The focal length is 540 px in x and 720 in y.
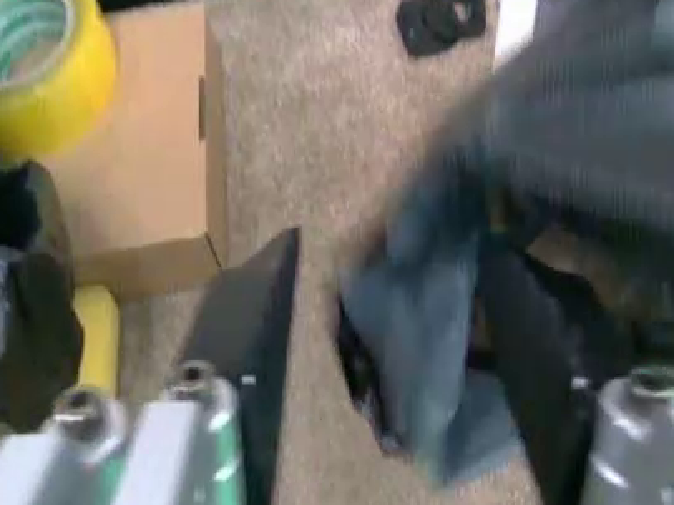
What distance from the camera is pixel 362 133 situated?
483 millimetres

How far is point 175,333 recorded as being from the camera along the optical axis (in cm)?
41.9

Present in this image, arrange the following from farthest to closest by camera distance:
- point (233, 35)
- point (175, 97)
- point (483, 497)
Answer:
point (233, 35) > point (175, 97) > point (483, 497)

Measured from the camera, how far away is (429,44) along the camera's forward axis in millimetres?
514

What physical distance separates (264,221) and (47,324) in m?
0.208

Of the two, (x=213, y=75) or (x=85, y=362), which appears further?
(x=213, y=75)

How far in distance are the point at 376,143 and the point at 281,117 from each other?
90 millimetres

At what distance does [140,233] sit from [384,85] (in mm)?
241

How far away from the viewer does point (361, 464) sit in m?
0.371

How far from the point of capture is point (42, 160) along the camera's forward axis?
0.420 meters

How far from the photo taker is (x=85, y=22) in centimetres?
41.8

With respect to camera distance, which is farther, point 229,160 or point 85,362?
point 229,160

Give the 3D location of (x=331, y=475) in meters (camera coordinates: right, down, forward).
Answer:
(-0.003, 0.117, 0.371)

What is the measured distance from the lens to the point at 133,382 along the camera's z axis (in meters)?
0.405

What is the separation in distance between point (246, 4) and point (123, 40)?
0.450 feet

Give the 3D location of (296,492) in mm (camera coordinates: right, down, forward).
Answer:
(-27, 125, 368)

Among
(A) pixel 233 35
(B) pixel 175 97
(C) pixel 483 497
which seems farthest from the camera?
(A) pixel 233 35

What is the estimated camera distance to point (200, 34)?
0.464 m

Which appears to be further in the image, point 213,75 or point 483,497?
point 213,75

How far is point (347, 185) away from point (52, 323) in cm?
25.4

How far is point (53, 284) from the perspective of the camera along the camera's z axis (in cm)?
27.4

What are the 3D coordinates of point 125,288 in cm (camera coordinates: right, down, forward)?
(-16.3, 2.1, 41.7)

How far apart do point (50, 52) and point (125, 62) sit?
0.184ft
